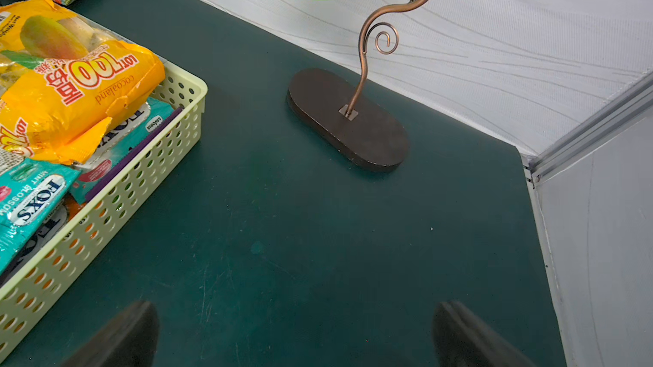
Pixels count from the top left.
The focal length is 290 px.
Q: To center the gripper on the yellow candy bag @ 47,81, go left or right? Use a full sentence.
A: To center on the yellow candy bag @ 47,81, the arm must translate left.
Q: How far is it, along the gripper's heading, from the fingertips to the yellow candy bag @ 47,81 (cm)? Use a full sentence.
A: Along the tool axis, the yellow candy bag @ 47,81 sits beyond the tool tip by 17.8 centimetres.
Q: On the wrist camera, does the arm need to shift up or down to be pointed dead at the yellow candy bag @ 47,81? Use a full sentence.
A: Seen from the hand camera, aiming at the yellow candy bag @ 47,81 calls for a shift up.
